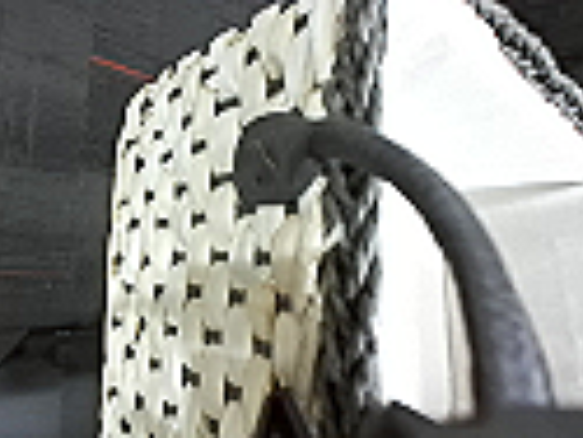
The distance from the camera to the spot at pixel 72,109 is 31.1 inches.
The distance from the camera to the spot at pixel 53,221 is 29.7 inches.
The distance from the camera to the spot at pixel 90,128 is 32.1 inches.
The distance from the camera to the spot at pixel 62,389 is 20.7 inches.
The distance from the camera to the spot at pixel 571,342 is 18.8 inches.
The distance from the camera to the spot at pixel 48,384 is 19.5 inches.
